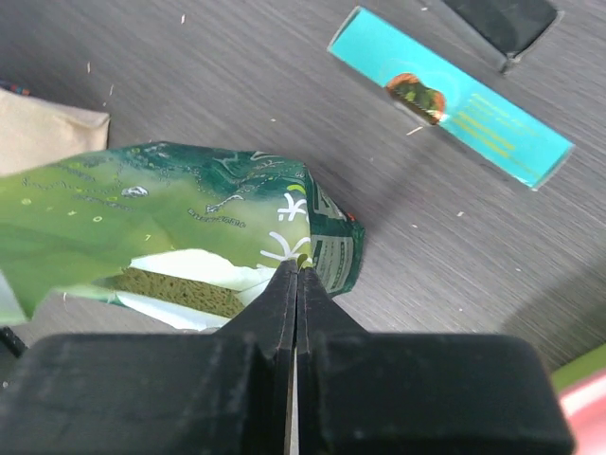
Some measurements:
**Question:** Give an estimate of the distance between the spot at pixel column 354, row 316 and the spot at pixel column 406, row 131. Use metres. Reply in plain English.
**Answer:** Measured in 3D, the distance from the spot at pixel column 354, row 316 to the spot at pixel column 406, row 131 is 0.174 metres.

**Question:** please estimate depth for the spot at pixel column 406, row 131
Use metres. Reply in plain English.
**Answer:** The spot at pixel column 406, row 131 appears at a camera distance of 0.323 metres.

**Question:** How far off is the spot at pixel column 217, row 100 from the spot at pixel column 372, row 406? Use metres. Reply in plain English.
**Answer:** The 3D distance between the spot at pixel column 372, row 406 and the spot at pixel column 217, row 100 comes to 0.379 metres.

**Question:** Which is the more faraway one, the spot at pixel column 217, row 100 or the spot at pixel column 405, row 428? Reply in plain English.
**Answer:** Comparing how far the spot at pixel column 217, row 100 and the spot at pixel column 405, row 428 are from the camera, the farther is the spot at pixel column 217, row 100.

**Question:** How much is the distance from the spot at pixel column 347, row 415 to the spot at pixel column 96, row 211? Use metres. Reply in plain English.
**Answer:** The distance separating the spot at pixel column 347, row 415 and the spot at pixel column 96, row 211 is roughly 0.154 metres.

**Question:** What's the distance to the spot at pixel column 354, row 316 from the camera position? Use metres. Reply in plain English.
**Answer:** The spot at pixel column 354, row 316 lies at roughly 0.349 metres from the camera.

